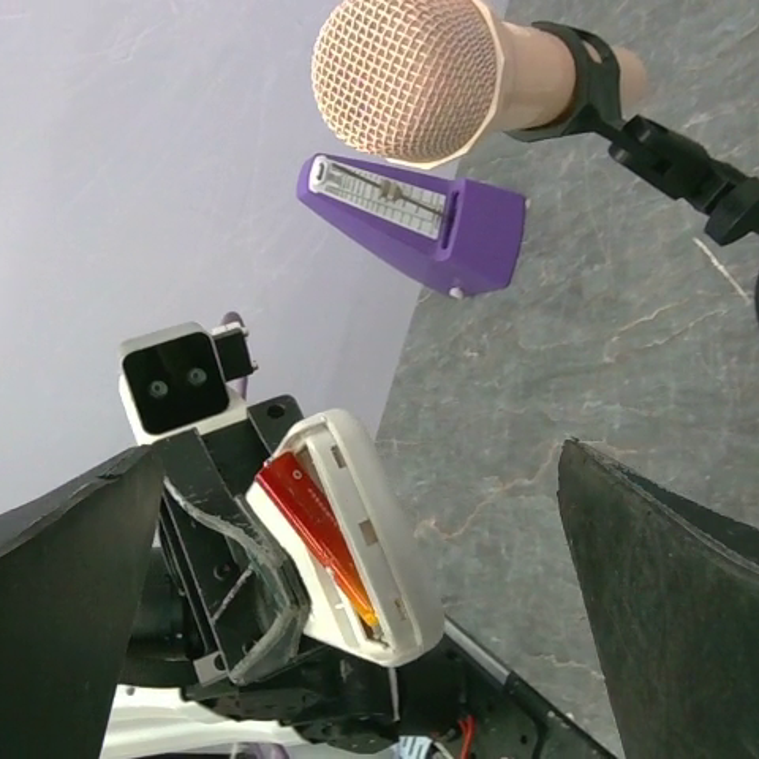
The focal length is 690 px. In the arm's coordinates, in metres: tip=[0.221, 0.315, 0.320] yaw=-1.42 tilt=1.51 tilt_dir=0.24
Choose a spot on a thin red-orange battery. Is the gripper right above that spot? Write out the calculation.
Thin red-orange battery: at (321, 535)
Spot straight below the gripper: (357, 460)
Offset right in the picture ≈ -0.017 m
Offset up in the picture ≈ -0.013 m
Picture right, in the arm's axes = (cos(yaw), sin(yaw)) = (cos(-1.42), sin(-1.42)) = (0.150, -0.989)
Picture up, in the arm's axes = (-sin(yaw), cos(yaw)) = (0.989, 0.150)
Move = offset right × picture right + offset up × picture up = -0.017 × (0.150, -0.989) + (-0.013) × (0.989, 0.150) = (-0.015, 0.015) m
Goal = tip + move = (0.221, 0.315) + (-0.015, 0.015) = (0.206, 0.330) m
Length of the move = √((-0.015)² + 0.015²) = 0.021 m
Lined up (within 0.02 m)? 0.021 ≥ 0.02, so no
